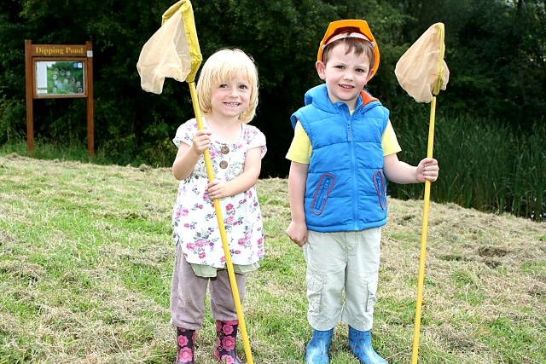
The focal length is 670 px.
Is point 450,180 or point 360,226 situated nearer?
point 360,226

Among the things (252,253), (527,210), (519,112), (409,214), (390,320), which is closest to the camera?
(252,253)

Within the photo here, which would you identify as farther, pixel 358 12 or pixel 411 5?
pixel 411 5

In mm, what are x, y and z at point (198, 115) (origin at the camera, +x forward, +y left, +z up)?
(2436, 272, 243)

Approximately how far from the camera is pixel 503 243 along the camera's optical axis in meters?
5.04

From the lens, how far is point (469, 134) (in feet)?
29.0

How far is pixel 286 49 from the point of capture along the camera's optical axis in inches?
440

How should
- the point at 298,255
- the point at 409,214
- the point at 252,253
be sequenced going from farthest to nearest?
the point at 409,214 > the point at 298,255 > the point at 252,253

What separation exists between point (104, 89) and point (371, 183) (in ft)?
31.9

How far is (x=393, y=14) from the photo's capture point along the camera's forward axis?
12.0 m

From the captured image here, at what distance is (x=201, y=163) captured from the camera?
263 centimetres

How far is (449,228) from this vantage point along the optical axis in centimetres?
551

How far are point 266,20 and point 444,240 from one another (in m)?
6.35

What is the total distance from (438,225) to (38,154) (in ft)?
21.2

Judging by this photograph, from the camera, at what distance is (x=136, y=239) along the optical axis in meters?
4.43

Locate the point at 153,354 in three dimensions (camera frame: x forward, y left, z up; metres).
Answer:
(2.86, 0.51, -0.74)

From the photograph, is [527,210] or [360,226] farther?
[527,210]

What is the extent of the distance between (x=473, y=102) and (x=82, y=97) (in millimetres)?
7611

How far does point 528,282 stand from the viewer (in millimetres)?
4129

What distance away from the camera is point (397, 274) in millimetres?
4145

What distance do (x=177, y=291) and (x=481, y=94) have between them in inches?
478

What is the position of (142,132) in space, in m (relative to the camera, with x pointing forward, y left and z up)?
(11.95, 2.34, 0.88)

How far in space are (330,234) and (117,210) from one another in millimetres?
2809
